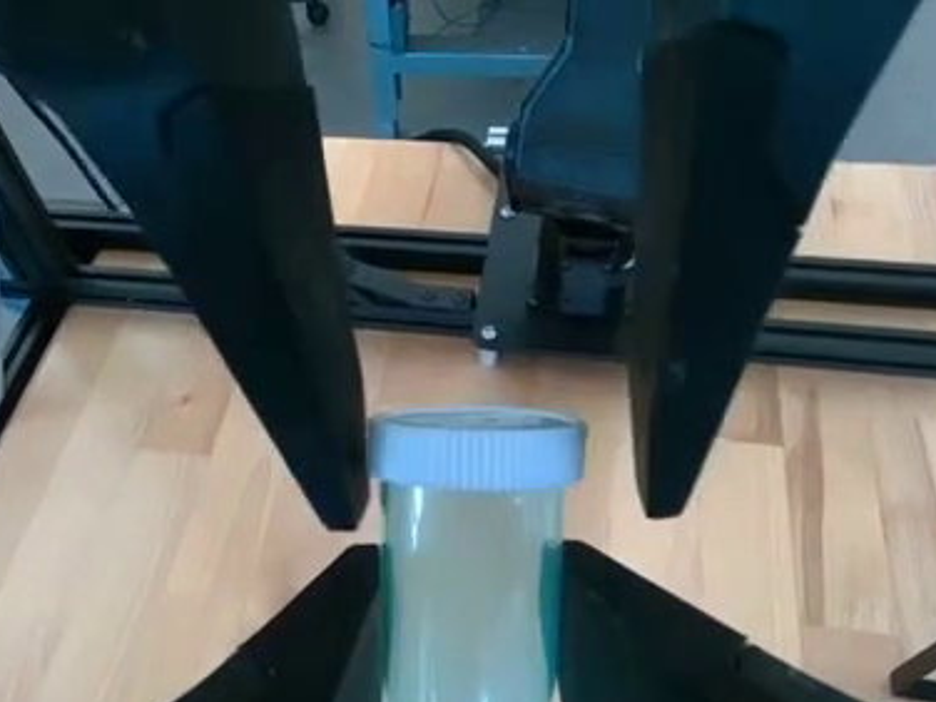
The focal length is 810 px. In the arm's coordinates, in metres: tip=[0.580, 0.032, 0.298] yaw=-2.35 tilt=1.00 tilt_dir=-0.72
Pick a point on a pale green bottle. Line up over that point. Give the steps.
Pale green bottle: pixel (474, 623)
Spot straight below the gripper: (478, 577)
Gap right in the image ~ 0.000 m
Gap up in the image ~ -0.011 m
Image right, in the arm's axes = (cos(yaw), sin(yaw)) = (cos(-2.35), sin(-2.35)) = (-0.703, -0.711)
Image up, in the arm's axes = (-sin(yaw), cos(yaw)) = (0.711, -0.703)
Move = gap right * image right + gap up * image up = 0.000 * (-0.703, -0.711) + (-0.011) * (0.711, -0.703) = (-0.008, 0.008) m
New position = tip + move = (0.580, 0.032) + (-0.008, 0.008) = (0.572, 0.040) m
Length of the move = sqrt((-0.008)**2 + 0.008**2) = 0.011 m
Lined up before moving (within 0.02 m)? 0.011 < 0.02, so yes
